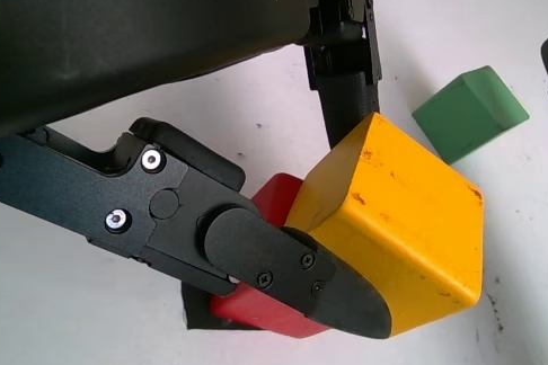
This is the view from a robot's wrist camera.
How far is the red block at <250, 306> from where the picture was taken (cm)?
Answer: Depth: 16 cm.
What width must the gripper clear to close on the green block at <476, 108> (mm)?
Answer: Approximately 62 mm.
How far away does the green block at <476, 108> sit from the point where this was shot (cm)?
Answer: Depth: 29 cm.
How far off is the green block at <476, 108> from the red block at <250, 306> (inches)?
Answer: It's about 8 in.
